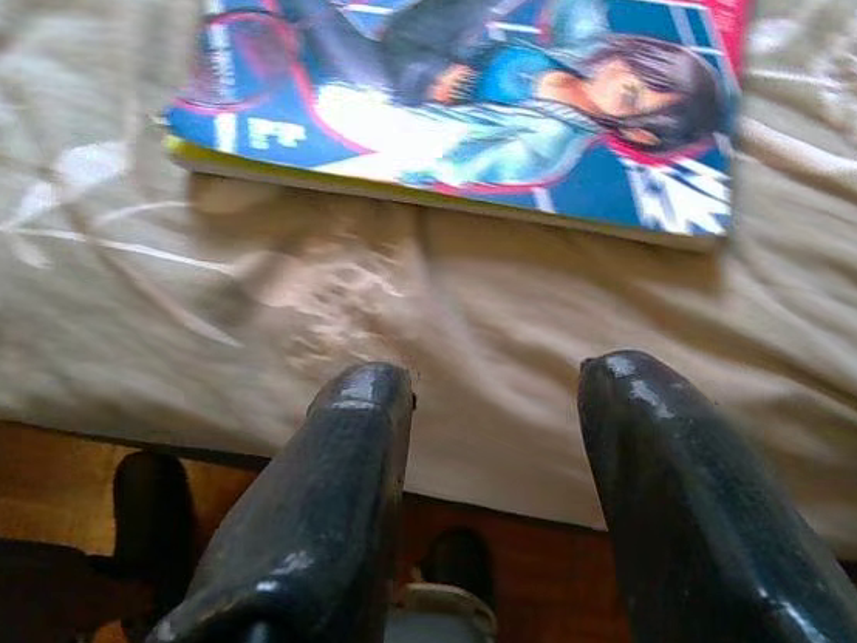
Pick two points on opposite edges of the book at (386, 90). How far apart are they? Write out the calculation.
Real size ≈ 20.3 cm
Endpoints: (190, 76), (733, 117)
Size in pixels = √((733 − 190)² + (117 − 76)²) = 545 px
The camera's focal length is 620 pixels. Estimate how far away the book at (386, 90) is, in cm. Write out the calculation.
Distance = focal length × real size / size in pixels = 620 × 20.3 / 545 = 23.1 cm
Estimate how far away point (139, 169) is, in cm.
23.5
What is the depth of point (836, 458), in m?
0.225
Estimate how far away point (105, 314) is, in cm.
23.8
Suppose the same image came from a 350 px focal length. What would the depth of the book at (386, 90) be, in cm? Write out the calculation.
Distance = focal length × real size / size in pixels = 350 × 20.3 / 545 = 13.0 cm
